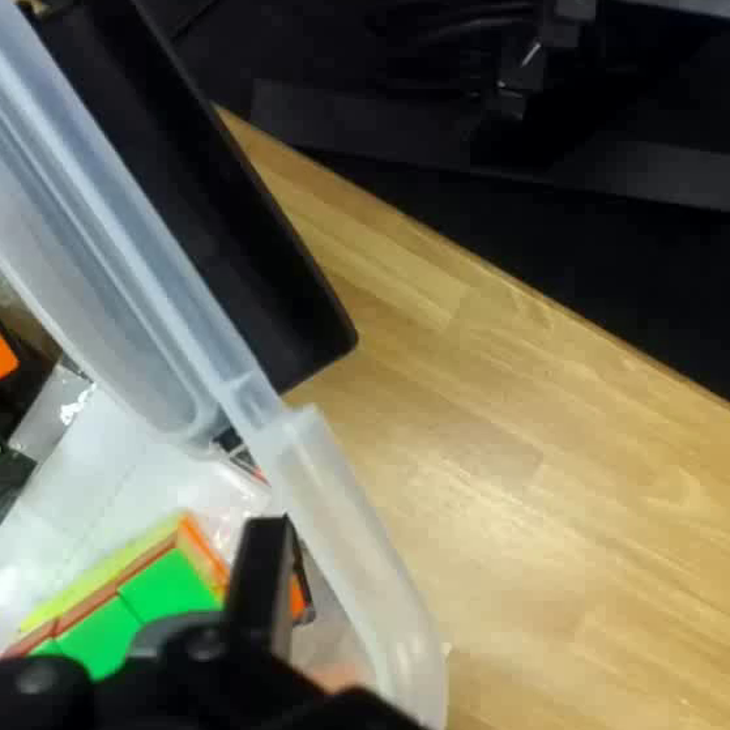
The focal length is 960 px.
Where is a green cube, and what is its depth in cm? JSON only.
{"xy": [170, 592], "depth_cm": 23.8}
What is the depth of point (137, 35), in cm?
23.1
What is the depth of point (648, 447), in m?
0.491
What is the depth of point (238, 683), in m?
0.109
